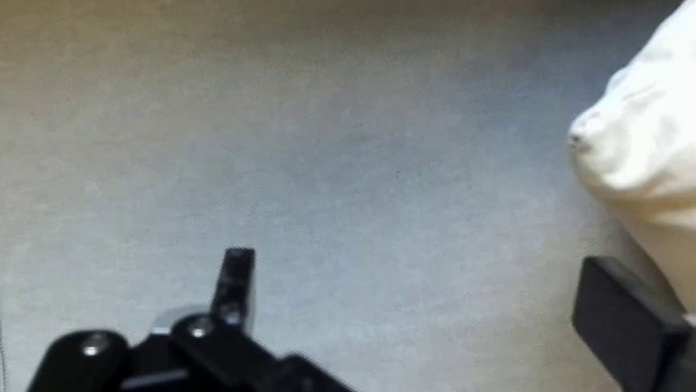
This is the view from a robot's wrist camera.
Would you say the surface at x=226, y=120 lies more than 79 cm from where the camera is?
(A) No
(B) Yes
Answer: A
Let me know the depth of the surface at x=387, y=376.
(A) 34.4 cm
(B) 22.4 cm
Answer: A
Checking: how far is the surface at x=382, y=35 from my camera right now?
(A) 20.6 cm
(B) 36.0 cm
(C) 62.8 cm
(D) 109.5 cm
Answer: B
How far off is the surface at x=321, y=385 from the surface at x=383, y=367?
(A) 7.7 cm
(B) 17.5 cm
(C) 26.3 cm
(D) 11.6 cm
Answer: C
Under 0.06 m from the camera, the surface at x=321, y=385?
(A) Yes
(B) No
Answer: B
